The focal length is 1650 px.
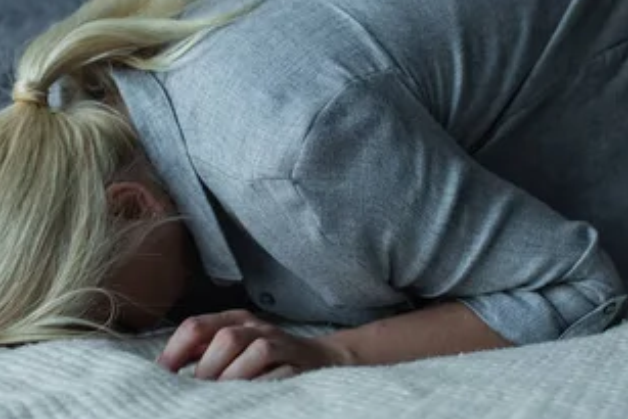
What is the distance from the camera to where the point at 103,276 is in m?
1.16

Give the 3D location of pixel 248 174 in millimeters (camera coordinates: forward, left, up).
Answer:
(1146, 46, 24)

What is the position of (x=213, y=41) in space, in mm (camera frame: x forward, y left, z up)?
(1221, 75, 125)

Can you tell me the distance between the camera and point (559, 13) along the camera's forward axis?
52.5 inches

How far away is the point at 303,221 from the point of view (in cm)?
114

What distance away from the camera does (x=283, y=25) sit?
3.96 feet

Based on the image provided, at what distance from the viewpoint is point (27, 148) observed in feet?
3.82

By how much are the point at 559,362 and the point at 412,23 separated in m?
0.32

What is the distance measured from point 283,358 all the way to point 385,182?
14cm

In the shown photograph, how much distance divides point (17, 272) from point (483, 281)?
13.0 inches

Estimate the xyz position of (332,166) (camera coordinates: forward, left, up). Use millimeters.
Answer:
(1125, -13, 29)

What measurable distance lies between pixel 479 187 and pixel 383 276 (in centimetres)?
10

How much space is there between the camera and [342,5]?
1237mm

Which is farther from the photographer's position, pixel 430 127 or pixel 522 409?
pixel 430 127

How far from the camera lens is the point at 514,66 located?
1298 mm

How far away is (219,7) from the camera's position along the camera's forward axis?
1271mm

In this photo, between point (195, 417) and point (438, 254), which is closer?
point (195, 417)

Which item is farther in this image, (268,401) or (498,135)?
(498,135)

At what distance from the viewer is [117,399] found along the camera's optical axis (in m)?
0.94

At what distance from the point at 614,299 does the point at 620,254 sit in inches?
7.6

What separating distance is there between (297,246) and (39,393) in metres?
0.27
